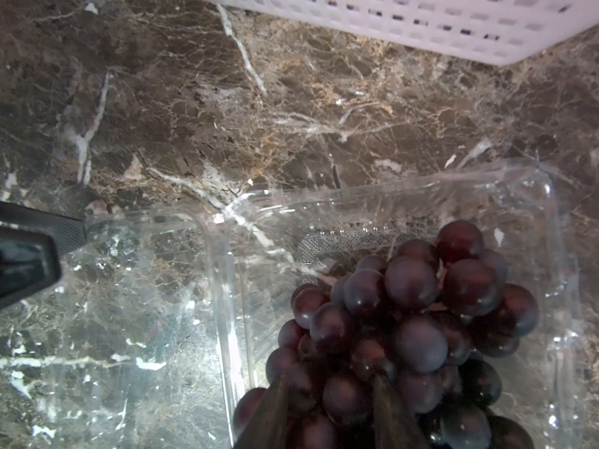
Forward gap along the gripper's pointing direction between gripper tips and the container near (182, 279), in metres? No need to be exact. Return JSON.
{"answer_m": 0.08}
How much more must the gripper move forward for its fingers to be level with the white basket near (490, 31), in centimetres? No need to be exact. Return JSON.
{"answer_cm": 8}
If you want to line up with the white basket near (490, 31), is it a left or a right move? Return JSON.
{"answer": "right"}
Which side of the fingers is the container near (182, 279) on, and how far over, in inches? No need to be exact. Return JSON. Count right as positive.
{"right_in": -4}
